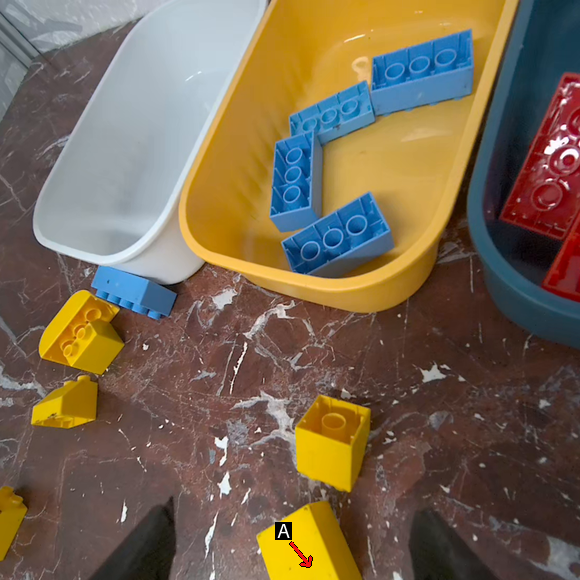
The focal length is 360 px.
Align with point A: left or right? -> Right.
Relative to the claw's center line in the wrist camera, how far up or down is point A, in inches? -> Down 3.2 inches.
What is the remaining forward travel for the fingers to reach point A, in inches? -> 1.5 inches.
